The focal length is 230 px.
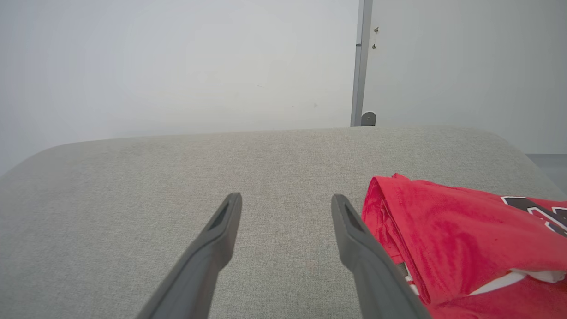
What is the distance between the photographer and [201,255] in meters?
0.073

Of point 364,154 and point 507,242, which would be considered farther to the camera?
point 364,154

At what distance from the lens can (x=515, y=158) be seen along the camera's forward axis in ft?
1.131

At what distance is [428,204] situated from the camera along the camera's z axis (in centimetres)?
23.2

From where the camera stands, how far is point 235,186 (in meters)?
0.334

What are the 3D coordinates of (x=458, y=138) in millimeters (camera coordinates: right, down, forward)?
(301, -36, 393)

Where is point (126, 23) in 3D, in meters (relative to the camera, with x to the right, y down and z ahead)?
(-0.414, -0.358, 0.592)

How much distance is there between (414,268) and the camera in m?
0.211

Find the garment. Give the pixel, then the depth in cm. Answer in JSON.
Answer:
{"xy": [454, 239], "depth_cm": 19.7}

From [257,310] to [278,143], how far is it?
0.887ft

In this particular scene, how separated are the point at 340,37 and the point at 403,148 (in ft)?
1.073

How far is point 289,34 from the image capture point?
0.559m

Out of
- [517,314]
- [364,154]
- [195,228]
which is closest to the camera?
[517,314]

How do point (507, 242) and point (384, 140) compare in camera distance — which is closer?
point (507, 242)

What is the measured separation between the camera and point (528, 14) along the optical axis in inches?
20.61

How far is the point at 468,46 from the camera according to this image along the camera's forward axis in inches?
23.23

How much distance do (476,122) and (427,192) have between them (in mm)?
666

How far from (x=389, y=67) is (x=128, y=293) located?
2.420 ft
